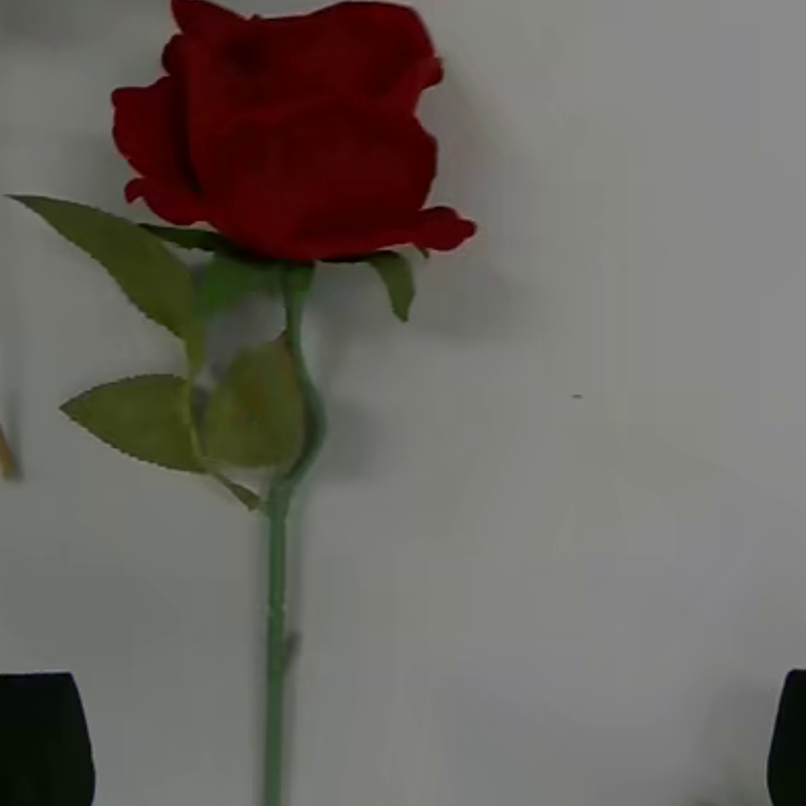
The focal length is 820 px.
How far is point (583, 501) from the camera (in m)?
0.244
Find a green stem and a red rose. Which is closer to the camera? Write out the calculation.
Green stem: at (296, 284), depth ≈ 24.3 cm
Red rose: at (327, 133), depth ≈ 18.6 cm
Comparison: 18.6 < 24.3
Answer: red rose
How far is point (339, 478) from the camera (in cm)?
25.4
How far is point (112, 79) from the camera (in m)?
0.246
